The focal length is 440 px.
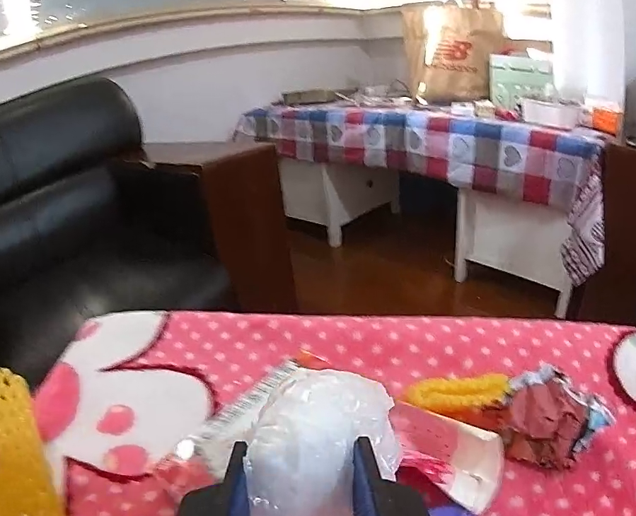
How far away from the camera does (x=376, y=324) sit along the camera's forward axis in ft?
1.128

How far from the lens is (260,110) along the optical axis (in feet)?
5.574

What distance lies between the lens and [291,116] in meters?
1.542

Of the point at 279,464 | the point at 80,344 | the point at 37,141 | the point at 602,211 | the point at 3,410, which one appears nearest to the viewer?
the point at 279,464

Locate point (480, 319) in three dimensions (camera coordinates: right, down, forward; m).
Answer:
(0.134, 0.047, 0.338)

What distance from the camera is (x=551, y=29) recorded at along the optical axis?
1.385 metres

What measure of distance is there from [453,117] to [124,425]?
117.4 cm

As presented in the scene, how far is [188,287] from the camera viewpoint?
0.800m

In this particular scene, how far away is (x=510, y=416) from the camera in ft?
0.723

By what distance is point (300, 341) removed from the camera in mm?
343

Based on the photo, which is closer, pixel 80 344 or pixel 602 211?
pixel 80 344

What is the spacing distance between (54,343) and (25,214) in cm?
46.1

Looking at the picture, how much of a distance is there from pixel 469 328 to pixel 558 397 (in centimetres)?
11.2

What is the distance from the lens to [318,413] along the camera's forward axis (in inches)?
4.75

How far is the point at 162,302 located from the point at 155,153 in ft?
1.488

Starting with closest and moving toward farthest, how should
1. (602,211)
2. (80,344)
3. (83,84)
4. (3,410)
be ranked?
(3,410) < (80,344) < (602,211) < (83,84)

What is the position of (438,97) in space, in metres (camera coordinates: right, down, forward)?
(0.440, -0.603, 1.493)

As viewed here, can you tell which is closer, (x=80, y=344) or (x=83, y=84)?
(x=80, y=344)

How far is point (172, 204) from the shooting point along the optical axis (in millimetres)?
887

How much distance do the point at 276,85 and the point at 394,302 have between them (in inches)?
43.04

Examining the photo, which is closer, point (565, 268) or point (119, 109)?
point (565, 268)

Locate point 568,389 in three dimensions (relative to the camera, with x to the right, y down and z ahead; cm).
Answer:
(15.6, 7.4, 22.8)

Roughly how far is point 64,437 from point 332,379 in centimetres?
26.2
